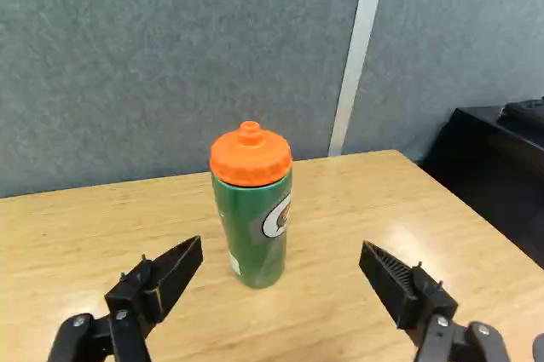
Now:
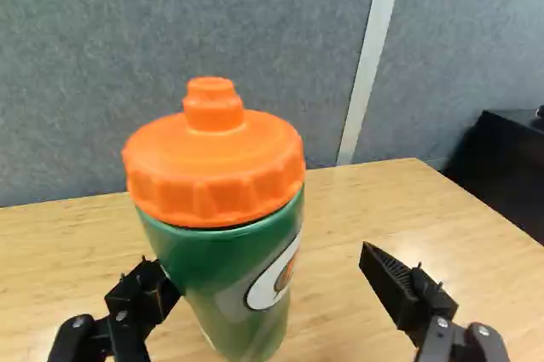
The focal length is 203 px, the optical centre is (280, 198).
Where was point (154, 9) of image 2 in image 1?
[183, 36]
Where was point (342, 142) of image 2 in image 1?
[332, 137]
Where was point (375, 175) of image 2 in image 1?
[359, 164]
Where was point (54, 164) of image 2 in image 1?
[100, 156]
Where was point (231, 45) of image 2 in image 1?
[241, 61]
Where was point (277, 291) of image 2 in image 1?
[278, 226]
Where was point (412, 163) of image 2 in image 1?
[392, 155]
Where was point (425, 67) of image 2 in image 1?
[402, 73]
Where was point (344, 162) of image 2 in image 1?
[334, 153]
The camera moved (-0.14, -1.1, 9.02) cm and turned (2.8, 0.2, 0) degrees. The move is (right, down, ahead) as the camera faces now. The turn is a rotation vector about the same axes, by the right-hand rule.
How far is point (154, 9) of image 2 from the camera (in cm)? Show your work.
Match in image 1: (183, 36)
Lens distortion: too large to triangulate
Estimated depth ≈ 24.6 cm
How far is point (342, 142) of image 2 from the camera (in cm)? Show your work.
Match in image 1: (332, 137)
Lens distortion: small
Corrected for the turn = (332, 137) rotated by (-2.8, -0.2, 0) degrees = (331, 148)
Parallax in x = 331 − 342 = -11 px
Pixels from centre = 331 − 280 = 51 px
Depth = (focal length × move right − pixels from centre × move ahead) / parallax = (203 × (-0.14) − 51 × 9.02) / (-11) = (-28.42 − 460.02) / (-11) = -488.44 / (-11) = 44.4 cm
